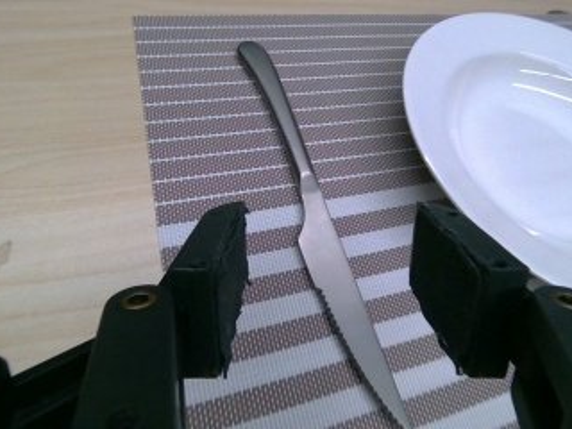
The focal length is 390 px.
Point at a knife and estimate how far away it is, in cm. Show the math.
Location: (320, 245)
Endpoints: (300, 244), (335, 231)
Size in the image = √((335 − 300)² + (244 − 231)²) = 37 px
True size ≈ 2.0 cm
Distance = focal length × true size ÷ size in the image = 390 × 2.0 ÷ 37 = 21.1 cm
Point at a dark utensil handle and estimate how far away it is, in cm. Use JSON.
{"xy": [252, 54], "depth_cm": 24.1}
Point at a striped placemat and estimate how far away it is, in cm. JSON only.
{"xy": [292, 386], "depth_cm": 16.1}
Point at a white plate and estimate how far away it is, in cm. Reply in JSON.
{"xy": [544, 120], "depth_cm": 26.4}
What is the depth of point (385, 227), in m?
0.206
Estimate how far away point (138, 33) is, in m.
0.238
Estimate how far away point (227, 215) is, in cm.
9.8
